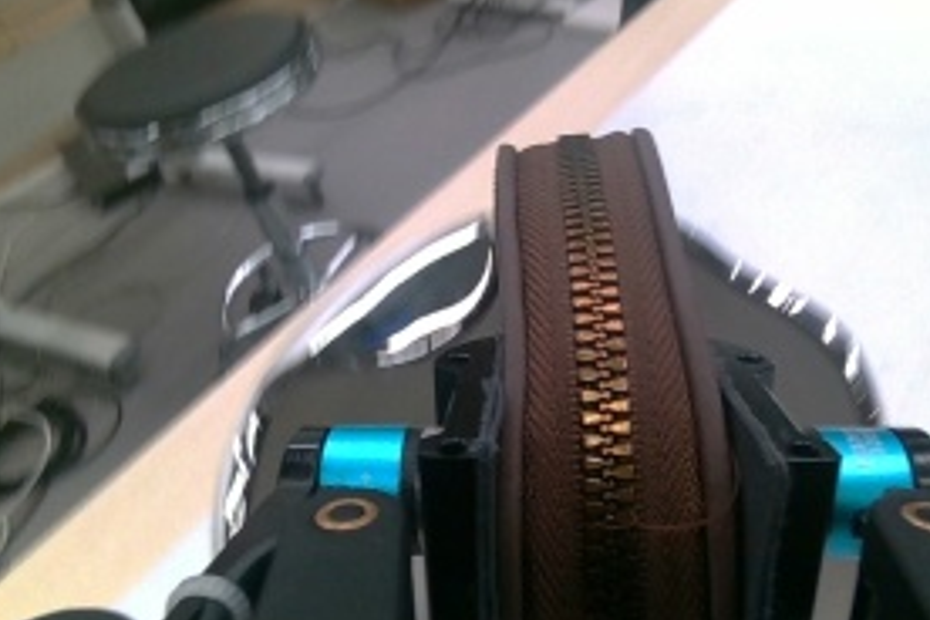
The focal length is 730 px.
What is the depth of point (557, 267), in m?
0.099
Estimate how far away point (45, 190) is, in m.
1.960
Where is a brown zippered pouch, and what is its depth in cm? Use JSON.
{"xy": [618, 490], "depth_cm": 8.5}
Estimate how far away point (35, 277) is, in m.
1.666
